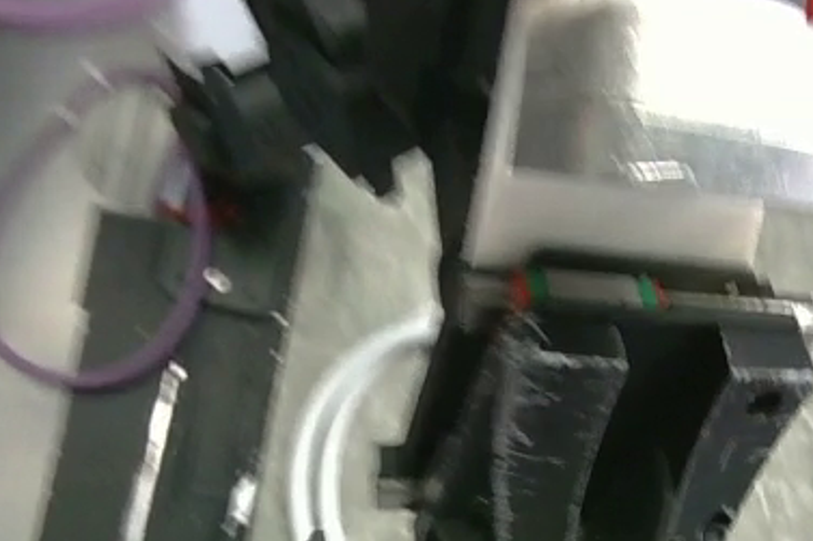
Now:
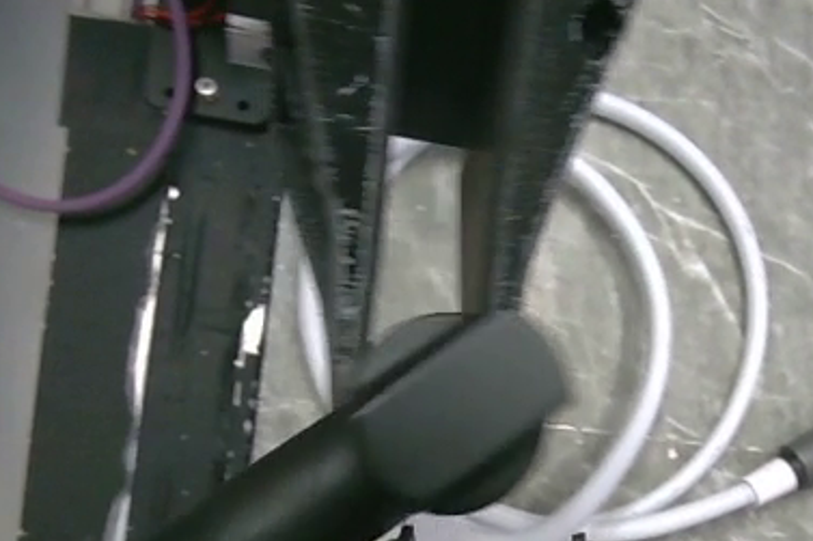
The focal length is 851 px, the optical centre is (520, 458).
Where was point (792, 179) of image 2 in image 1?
hidden
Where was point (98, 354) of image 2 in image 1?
[96, 518]
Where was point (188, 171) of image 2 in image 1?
[194, 352]
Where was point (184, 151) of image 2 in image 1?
[191, 335]
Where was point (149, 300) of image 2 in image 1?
[147, 469]
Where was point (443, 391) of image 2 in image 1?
moved
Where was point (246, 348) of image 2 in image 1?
[235, 515]
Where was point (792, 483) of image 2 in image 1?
out of view
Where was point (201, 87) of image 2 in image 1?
[210, 277]
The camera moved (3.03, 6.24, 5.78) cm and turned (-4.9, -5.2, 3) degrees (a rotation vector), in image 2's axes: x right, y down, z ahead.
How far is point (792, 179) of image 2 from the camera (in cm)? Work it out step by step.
Same point in image 1: hidden, so can't triangulate
Depth ≈ 56.6 cm
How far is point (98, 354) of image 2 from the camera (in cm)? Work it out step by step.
Same point in image 1: (96, 518)
Lens distortion: small
With the camera's turn undone = (96, 518) rotated by (4.9, 5.2, -3) degrees = (191, 463)
Disparity in y = 463 - 354 = 109 px
Pixels from centre = 463 - 458 = 5 px
Depth = (focal length · move down - pixels from centre · move ahead) / disparity = (851 · 6.24 - 5 · 5.78) / 109 = (5310.24 - 28.9) / 109 = 5281.34 / 109 = 48.5 cm
